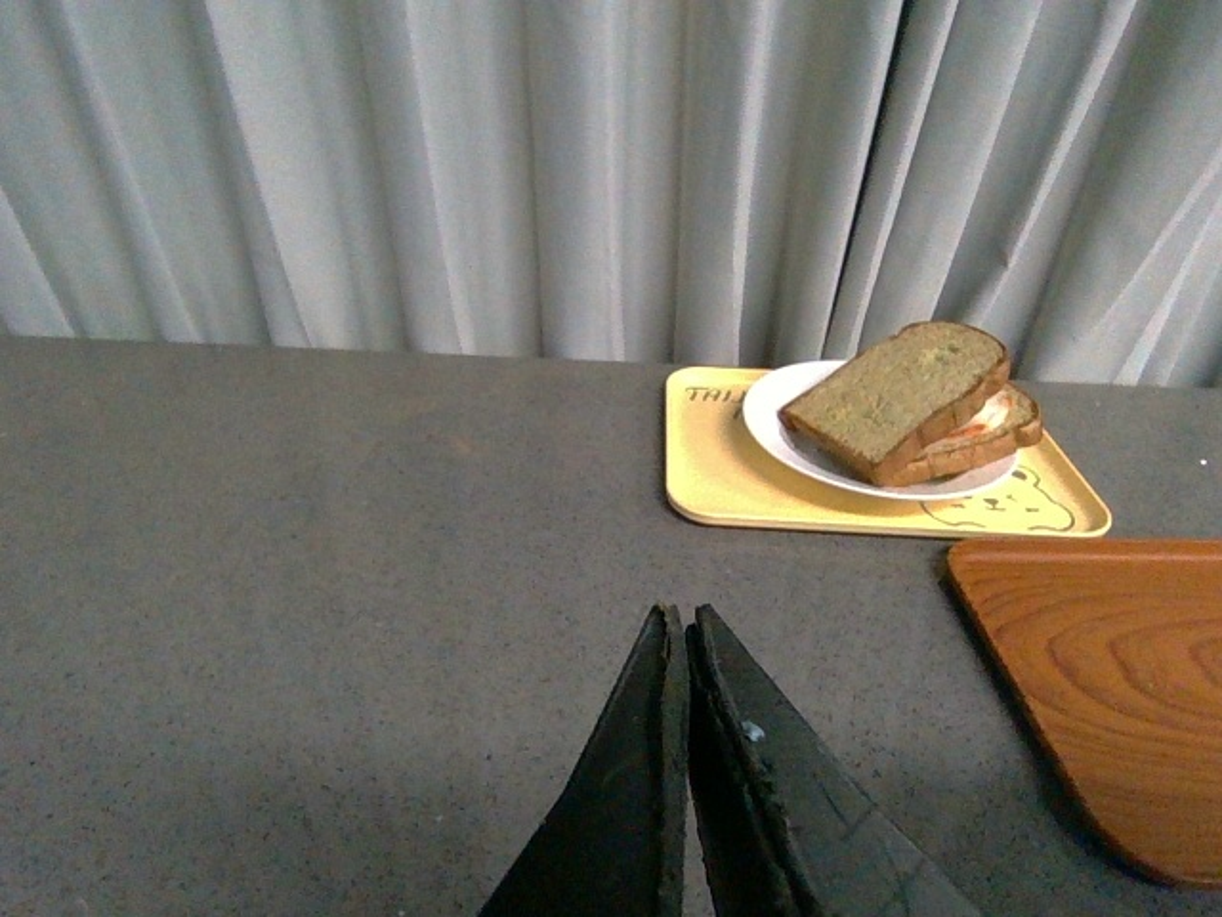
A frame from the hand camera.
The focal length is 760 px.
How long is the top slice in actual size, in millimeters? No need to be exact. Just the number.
145
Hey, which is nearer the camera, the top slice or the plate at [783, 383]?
top slice
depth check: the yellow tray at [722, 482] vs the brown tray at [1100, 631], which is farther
yellow tray
